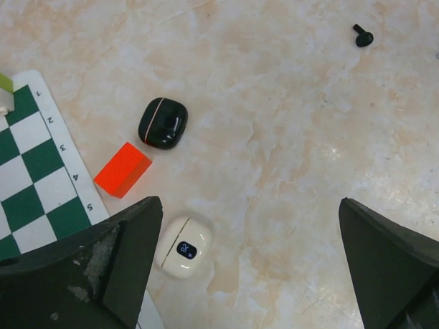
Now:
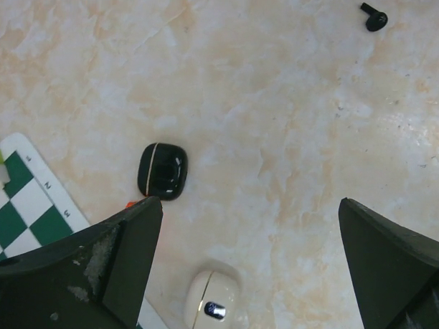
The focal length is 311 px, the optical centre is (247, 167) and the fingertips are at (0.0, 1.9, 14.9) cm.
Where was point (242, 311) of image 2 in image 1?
[210, 260]
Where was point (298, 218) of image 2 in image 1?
[276, 186]
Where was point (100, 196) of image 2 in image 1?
[98, 137]
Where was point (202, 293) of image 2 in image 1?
[177, 233]
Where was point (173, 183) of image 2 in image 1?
[171, 134]
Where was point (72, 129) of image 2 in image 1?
[87, 76]
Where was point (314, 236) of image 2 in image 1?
[287, 203]
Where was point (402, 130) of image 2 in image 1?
[374, 127]
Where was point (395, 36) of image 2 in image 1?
[377, 54]
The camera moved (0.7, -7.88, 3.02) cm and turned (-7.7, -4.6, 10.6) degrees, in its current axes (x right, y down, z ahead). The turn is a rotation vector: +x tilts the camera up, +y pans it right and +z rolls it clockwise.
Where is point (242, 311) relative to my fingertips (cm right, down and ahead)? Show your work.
Match in image 1: (210, 260)
Lens distortion: small
Without the rotation = (210, 260) rotated by (7.7, 4.6, -10.6) degrees = (249, 219)
Disparity in y = 219 - 311 = -92 px
Pixels from centre = 219 - 167 = 52 px
Depth = (focal length × move down - pixels from centre × move ahead) / disparity = (311 × (-7.88) - 52 × 3.02) / (-92) = (-2450.68 - 157.04) / (-92) = -2607.72 / (-92) = 28.3 cm
Right of the camera ≈ -0.5 cm
Down from the camera ≈ 13.3 cm
Offset = (right, down, depth) - fingertips = (-0.5, 13.3, 28.3) - (0.0, 1.9, 14.9) = (-0.5, 11.4, 13.4) cm
Between the fingers? no
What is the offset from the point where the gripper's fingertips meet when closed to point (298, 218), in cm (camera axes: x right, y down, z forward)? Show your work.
Match in image 1: (276, 186)
Lens distortion: small
Without the rotation = (276, 186) rotated by (7.7, 4.6, -10.6) degrees = (301, 136)
Disparity in y = 136 - 218 = -82 px
Pixels from centre = 136 - 167 = -31 px
Depth = (focal length × move down - pixels from centre × move ahead) / disparity = (311 × (-7.88) - (-31) × 3.02) / (-82) = (-2450.68 - (-93.62)) / (-82) = -2357.06 / (-82) = 28.7 cm
Right of the camera = (x - centre x) × depth / focal length = (298 - 247) × 28.7 / 311 = 4.7 cm
Down from the camera = (y - centre y) × depth / focal length = (218 - 167) × 28.7 / 311 = 4.7 cm
Offset = (right, down, depth) - fingertips = (4.7, 4.7, 28.7) - (0.0, 1.9, 14.9) = (4.7, 2.8, 13.8) cm
Between the fingers? no
